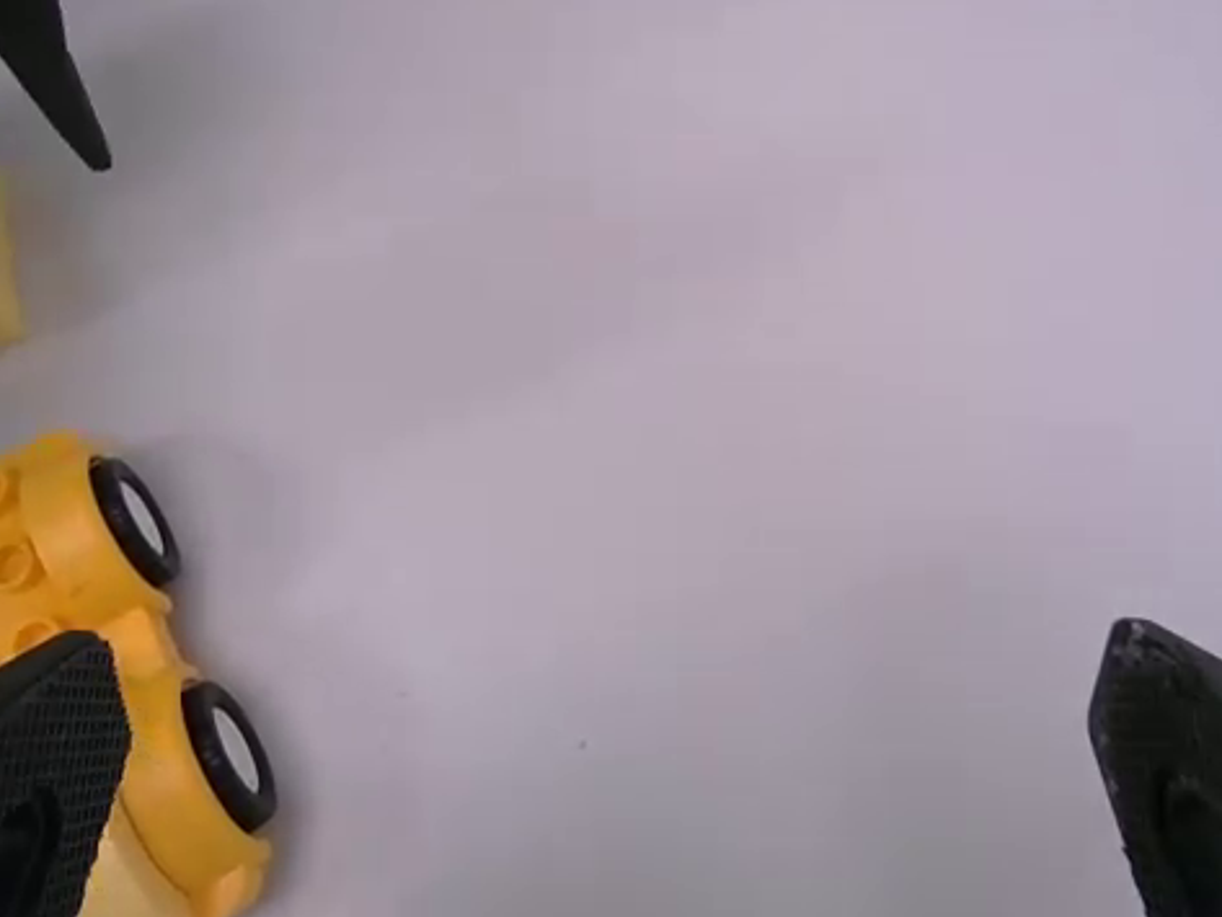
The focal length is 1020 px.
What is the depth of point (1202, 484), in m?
0.210
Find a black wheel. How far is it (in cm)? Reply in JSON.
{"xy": [228, 750], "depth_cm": 17.4}
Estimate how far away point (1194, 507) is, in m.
0.208
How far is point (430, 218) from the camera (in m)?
0.239
